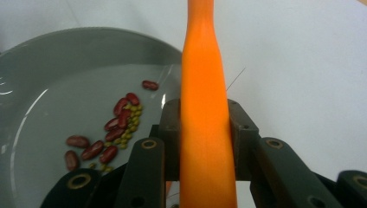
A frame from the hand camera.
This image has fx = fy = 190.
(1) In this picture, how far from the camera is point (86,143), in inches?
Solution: 5.8 inches
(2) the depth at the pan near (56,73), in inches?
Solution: 7.0 inches
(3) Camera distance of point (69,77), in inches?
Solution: 7.0 inches
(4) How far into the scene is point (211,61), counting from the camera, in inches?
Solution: 4.1 inches
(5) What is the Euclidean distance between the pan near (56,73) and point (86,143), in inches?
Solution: 3.2 inches
